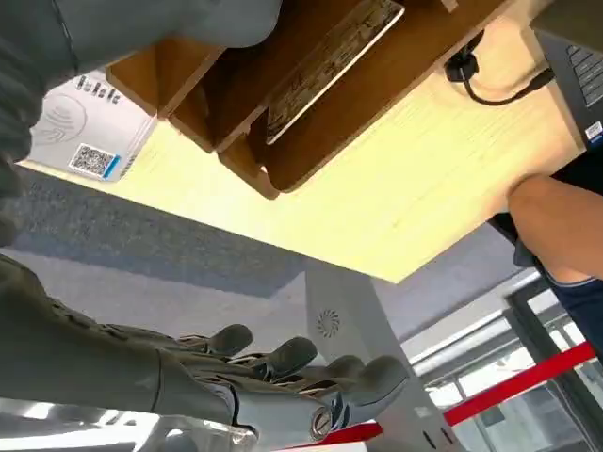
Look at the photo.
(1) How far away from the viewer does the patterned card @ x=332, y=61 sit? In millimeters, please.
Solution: approx. 128 mm
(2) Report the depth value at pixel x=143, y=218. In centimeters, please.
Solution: approx. 145.8 cm
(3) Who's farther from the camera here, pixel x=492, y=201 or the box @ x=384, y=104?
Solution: pixel x=492, y=201
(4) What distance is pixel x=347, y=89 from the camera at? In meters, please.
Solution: approx. 0.168 m
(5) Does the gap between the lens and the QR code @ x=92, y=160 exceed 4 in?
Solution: yes
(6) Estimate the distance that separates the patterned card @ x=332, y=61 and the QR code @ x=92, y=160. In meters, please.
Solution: approx. 0.195 m
